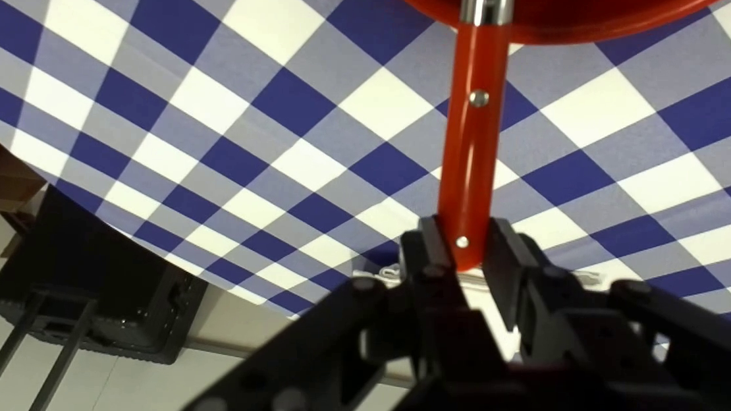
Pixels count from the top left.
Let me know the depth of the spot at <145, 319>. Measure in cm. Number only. 106.6
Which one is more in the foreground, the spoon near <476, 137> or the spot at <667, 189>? spoon near <476, 137>
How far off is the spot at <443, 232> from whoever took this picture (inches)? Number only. 6.3
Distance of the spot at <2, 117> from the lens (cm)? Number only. 37.3
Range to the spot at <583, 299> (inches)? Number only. 4.7
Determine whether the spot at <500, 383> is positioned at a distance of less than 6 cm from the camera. nope
